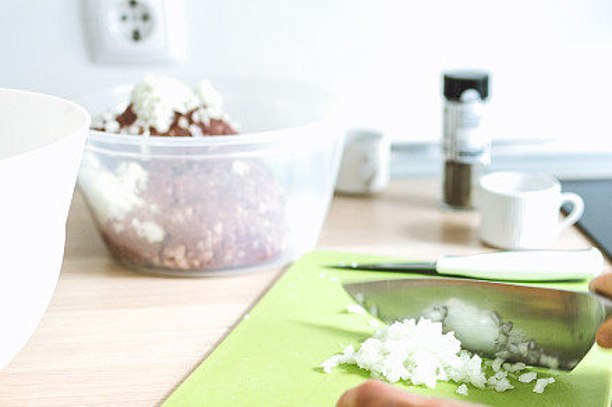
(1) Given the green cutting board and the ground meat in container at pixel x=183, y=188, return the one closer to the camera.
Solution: the green cutting board
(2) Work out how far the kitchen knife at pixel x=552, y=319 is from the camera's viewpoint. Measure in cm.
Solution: 91.6 centimetres
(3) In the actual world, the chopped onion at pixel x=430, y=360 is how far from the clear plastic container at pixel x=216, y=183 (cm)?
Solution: 23.4 centimetres
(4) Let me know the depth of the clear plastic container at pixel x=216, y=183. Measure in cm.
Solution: 102.7 centimetres
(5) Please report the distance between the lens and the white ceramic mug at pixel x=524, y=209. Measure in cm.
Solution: 111.5 centimetres
